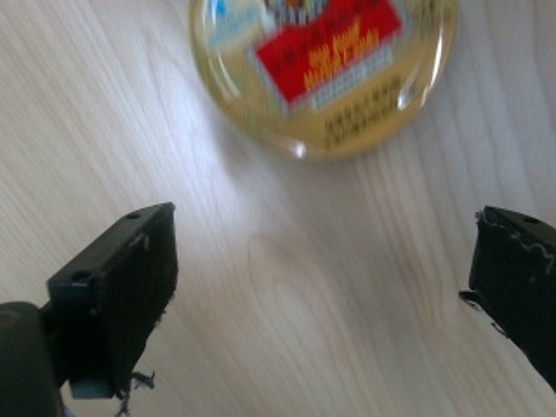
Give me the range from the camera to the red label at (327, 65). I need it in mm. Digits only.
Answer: 99
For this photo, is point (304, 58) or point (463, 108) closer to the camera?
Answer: point (304, 58)
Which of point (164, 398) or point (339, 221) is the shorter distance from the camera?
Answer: point (339, 221)
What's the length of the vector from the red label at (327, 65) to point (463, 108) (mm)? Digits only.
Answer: 56
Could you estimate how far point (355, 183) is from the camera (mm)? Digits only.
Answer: 137
